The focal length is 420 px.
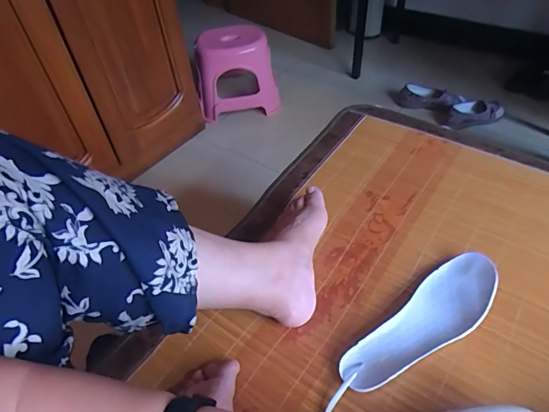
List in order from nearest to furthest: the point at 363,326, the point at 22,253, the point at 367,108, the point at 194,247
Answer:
the point at 22,253
the point at 194,247
the point at 363,326
the point at 367,108

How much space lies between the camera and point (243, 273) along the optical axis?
0.490m

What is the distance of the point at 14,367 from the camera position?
0.284 metres

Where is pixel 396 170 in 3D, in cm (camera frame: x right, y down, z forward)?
(22.2, -6.4, 75.8)

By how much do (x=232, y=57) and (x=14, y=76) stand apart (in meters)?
0.766

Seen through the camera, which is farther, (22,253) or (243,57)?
(243,57)

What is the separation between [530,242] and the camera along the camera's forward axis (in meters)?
0.627

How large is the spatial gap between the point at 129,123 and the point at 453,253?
1.138 metres

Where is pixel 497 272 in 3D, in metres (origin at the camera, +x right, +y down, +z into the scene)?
(0.306, 0.092, 0.575)

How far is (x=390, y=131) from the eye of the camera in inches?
32.99

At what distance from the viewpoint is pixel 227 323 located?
58.2 centimetres

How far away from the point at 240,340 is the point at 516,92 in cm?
203.4

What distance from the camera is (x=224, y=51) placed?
5.201 ft

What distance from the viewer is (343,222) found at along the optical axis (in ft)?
2.244

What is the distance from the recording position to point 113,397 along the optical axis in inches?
11.36

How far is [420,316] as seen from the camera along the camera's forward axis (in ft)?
1.813

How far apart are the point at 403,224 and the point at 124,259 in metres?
0.449

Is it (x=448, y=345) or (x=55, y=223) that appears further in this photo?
(x=448, y=345)

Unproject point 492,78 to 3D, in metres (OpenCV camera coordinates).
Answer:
(1.049, -0.614, 2.014)

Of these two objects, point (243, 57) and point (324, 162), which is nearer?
point (324, 162)

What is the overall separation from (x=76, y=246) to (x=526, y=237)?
24.31 inches

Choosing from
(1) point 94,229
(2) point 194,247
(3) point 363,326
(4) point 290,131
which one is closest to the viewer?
(1) point 94,229

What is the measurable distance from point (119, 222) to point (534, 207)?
2.069ft
